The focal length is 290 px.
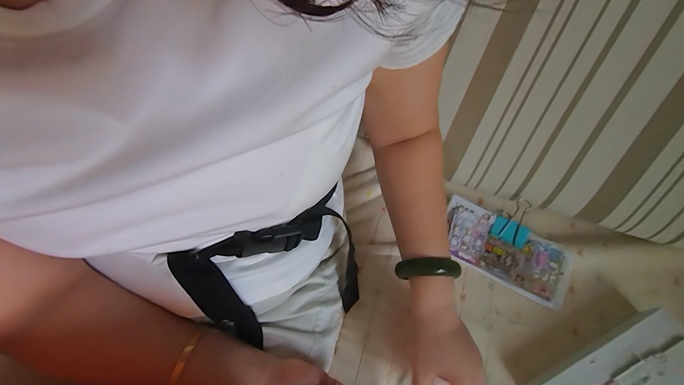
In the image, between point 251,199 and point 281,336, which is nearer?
point 251,199

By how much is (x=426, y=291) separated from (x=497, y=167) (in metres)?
0.242

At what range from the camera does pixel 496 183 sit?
0.447 meters

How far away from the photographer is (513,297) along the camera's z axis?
1.364ft

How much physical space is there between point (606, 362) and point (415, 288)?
25.7 cm

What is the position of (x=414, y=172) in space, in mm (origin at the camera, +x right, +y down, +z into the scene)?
(82, -23, 327)

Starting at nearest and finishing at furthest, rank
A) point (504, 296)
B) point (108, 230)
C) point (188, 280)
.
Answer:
1. point (108, 230)
2. point (188, 280)
3. point (504, 296)

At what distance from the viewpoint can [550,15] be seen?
34.9cm

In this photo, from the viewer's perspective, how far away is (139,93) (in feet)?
0.454

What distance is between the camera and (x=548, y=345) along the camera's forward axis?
380 mm

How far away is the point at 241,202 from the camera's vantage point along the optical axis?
19.5 cm

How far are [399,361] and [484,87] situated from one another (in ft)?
1.229

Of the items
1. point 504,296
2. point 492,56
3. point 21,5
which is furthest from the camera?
point 504,296

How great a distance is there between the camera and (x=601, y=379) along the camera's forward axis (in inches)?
13.31

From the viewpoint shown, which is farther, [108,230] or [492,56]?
[492,56]

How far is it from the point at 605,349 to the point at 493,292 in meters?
0.131

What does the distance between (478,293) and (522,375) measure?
4.17 inches

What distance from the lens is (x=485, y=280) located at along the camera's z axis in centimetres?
43.2

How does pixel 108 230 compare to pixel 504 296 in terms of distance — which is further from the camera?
pixel 504 296

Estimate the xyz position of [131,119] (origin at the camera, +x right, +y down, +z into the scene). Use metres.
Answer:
(-0.104, -0.036, 0.143)

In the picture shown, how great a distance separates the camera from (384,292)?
1.379ft

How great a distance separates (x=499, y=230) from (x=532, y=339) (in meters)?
0.150

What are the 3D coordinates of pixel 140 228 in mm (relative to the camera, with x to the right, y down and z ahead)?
(-133, 24, 190)
